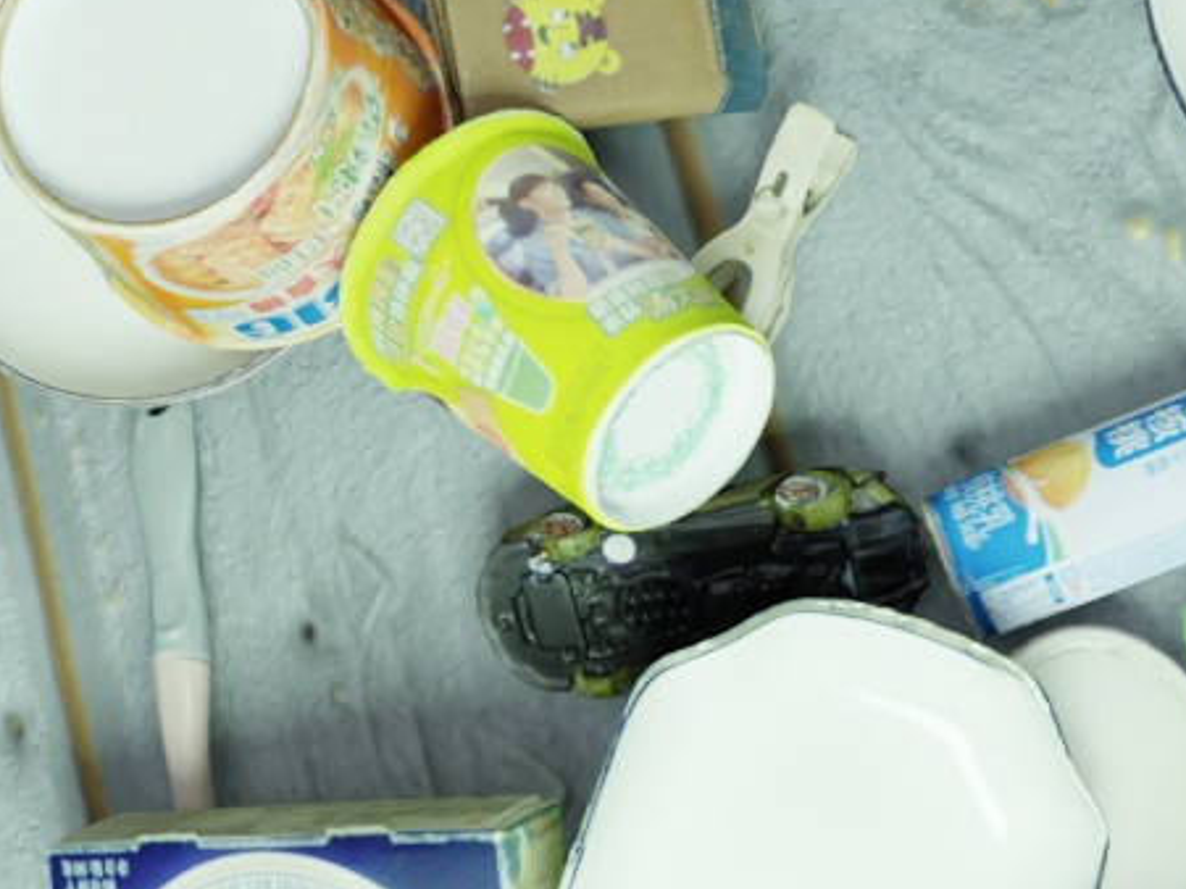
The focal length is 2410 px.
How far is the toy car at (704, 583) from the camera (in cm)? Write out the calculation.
Opposite edges: (489, 634), (916, 511)
True span ≈ 15.4 cm
Apparent span = √((916 - 489)² + (634 - 511)²) = 444 px
Distance = focal length × true span / apparent span = 2410 × 15.4 / 444 = 83.6 cm
